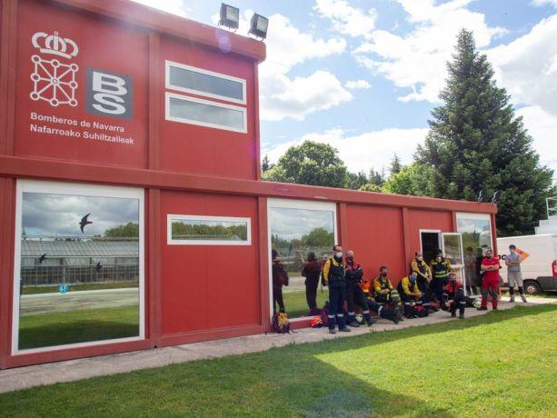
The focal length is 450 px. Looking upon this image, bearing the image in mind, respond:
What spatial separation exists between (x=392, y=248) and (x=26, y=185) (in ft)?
27.2

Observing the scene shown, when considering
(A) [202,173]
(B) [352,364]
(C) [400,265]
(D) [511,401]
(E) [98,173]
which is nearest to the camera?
(D) [511,401]

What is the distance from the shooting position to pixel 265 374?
5.54m

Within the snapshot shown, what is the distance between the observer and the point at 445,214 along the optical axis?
13.1m

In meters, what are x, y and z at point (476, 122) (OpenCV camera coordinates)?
(10.32, -4.52, 23.57)

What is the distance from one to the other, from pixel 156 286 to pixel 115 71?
3.68 metres

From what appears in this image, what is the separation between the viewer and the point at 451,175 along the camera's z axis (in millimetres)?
23484

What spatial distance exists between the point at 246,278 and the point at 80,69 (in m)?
4.59

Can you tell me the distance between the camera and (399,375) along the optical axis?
17.6 feet

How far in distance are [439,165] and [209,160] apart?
1838 cm

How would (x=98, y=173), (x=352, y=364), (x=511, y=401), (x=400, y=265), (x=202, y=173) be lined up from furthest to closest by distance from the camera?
(x=400, y=265)
(x=202, y=173)
(x=98, y=173)
(x=352, y=364)
(x=511, y=401)

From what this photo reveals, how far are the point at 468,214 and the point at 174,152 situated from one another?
9556mm

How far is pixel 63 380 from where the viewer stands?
5.46 metres

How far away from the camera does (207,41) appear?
8587mm

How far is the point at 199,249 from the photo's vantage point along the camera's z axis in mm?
8016

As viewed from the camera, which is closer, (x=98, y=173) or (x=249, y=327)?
(x=98, y=173)

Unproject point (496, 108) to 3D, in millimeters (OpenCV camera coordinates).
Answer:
(11336, -5218, 23527)

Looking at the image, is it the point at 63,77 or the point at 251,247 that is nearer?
the point at 63,77

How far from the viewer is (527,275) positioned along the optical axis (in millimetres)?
14721

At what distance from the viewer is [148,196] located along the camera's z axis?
7.53 meters

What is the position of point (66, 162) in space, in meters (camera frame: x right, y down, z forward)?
(-3.21, -0.71, 6.82)

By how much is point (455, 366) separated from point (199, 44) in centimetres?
697
